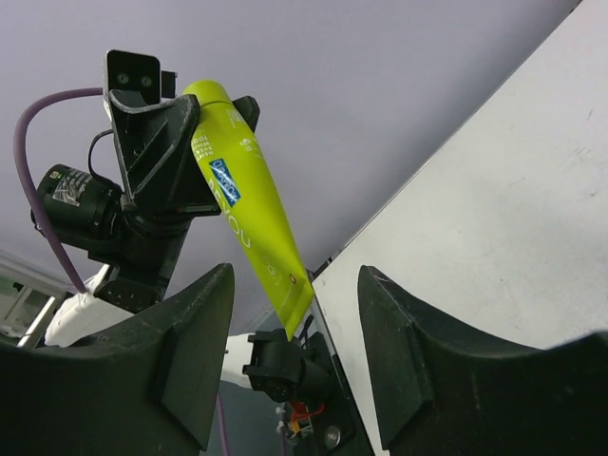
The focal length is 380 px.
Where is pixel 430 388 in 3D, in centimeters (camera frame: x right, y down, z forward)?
(2.4, 3.0, 6.9)

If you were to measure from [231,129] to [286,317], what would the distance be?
102mm

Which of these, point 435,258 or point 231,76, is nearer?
point 435,258

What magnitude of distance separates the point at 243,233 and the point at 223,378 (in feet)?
1.41

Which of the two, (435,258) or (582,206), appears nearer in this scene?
(582,206)

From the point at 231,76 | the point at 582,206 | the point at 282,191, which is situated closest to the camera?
the point at 582,206

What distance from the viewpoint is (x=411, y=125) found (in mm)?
733

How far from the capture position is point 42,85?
1.918ft

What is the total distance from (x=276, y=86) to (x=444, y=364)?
65.1cm

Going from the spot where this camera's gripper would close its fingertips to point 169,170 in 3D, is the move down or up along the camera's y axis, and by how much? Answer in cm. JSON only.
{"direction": "up", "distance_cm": 5.2}

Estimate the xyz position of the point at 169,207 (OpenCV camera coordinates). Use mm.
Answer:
(-88, -13, 249)

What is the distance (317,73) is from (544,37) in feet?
1.42

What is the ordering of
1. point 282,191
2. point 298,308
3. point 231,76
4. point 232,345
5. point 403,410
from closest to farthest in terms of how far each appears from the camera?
point 403,410 < point 298,308 < point 232,345 < point 231,76 < point 282,191

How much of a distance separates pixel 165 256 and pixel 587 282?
1.451 feet

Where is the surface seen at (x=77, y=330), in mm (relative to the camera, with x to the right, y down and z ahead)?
(-260, 120, 428)

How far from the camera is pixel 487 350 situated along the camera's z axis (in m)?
0.07

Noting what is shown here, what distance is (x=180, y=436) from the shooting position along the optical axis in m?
0.09

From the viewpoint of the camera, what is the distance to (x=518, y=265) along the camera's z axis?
46.8cm

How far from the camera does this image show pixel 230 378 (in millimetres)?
526

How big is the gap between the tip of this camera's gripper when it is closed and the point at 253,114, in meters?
0.11

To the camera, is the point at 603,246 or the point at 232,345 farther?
the point at 232,345

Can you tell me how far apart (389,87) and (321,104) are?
5.19 inches

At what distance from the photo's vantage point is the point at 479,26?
2.189ft

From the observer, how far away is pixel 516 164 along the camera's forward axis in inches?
21.74

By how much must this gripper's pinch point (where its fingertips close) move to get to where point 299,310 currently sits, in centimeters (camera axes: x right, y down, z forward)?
(0.2, 1.5, 0.4)

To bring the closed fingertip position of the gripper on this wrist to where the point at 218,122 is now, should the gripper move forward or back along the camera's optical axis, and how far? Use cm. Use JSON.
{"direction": "forward", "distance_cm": 5.0}

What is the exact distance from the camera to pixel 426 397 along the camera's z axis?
0.07 metres
